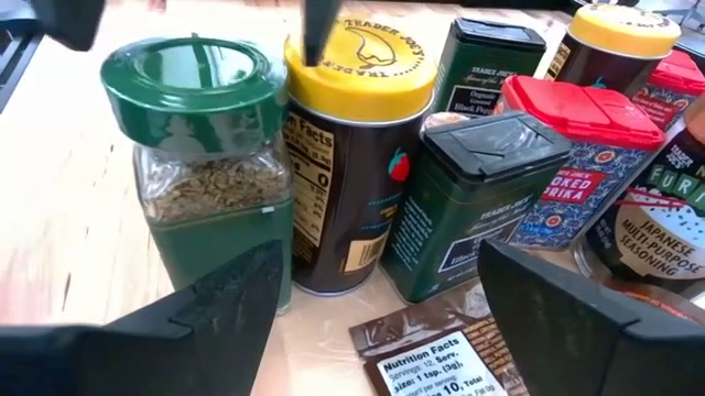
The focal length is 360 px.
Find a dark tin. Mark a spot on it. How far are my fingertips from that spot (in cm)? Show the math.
Where the fingertips would meet: pixel (385, 257), depth ≈ 10.9 cm
Dark tin: pixel (474, 198), depth ≈ 12.2 cm
Ahead = object depth − fingertip depth = 12.2 − 10.9 = 1.3 cm
Right of the fingertips ≈ 3.2 cm
Down from the fingertips ≈ -1.8 cm
Total distance = √(ahead² + right² + down²) = √(1.3² + 3.2² + (-1.8)²) = 3.9 cm
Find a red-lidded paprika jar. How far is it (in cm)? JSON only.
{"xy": [590, 165], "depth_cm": 16.3}
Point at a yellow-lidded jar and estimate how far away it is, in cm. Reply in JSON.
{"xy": [351, 143], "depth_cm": 10.5}
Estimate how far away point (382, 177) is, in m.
0.119
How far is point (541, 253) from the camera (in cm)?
20.3
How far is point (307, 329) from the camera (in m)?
0.153
